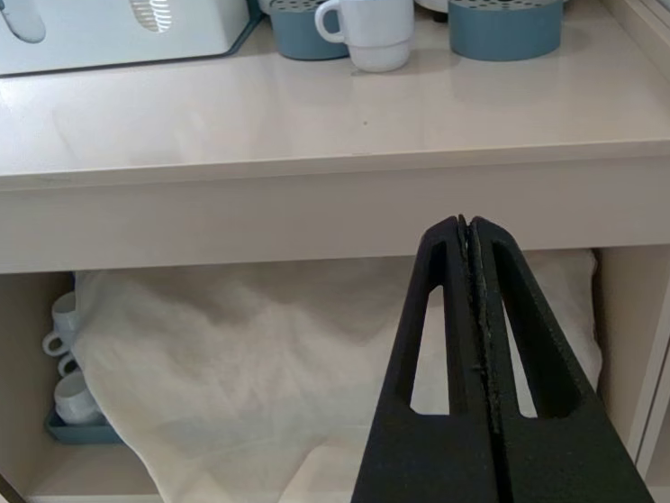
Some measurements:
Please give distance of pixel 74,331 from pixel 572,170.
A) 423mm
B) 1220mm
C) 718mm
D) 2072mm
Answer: C
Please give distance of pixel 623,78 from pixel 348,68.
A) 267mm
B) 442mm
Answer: A
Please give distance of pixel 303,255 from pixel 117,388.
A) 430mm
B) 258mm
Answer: A
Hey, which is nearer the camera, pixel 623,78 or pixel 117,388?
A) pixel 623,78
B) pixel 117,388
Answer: A
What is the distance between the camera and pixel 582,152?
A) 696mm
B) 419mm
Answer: B
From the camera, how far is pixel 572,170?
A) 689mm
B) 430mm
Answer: B
